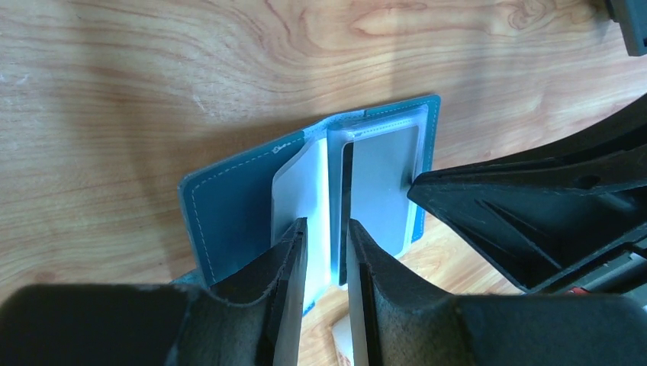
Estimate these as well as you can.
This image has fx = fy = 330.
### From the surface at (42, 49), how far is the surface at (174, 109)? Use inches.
1.5

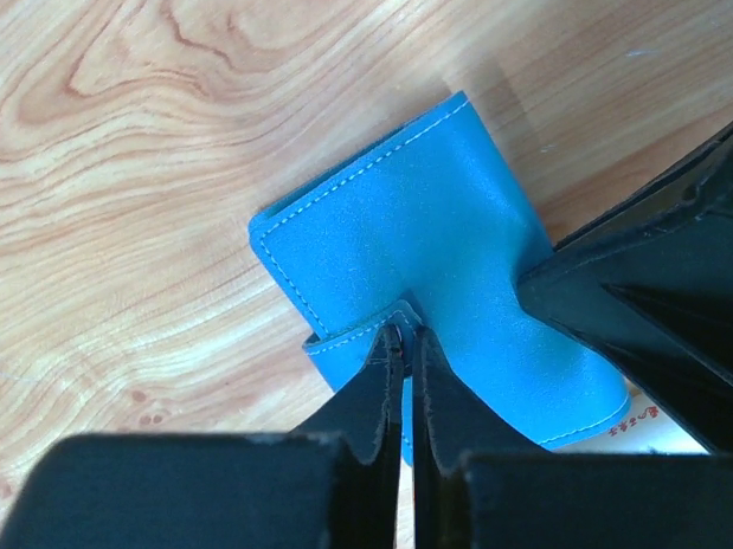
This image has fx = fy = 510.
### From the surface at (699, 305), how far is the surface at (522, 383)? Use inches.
2.6

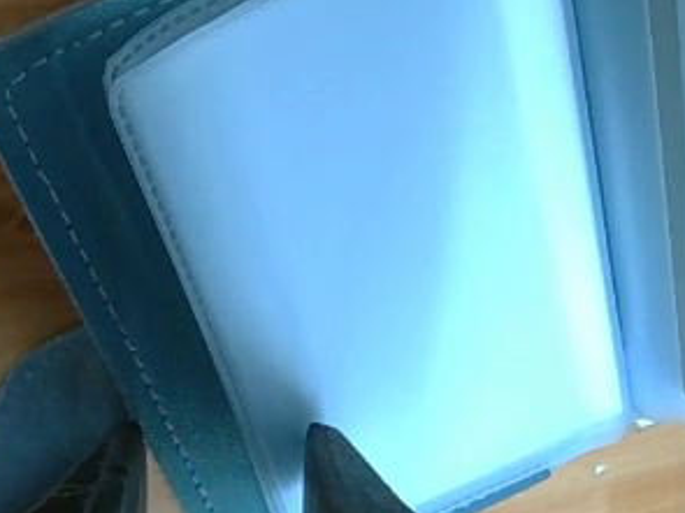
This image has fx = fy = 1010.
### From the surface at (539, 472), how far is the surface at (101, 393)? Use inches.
3.1

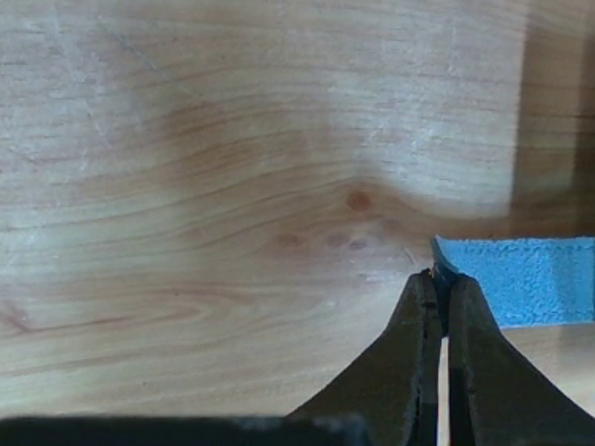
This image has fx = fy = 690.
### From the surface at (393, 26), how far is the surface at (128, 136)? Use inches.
2.4

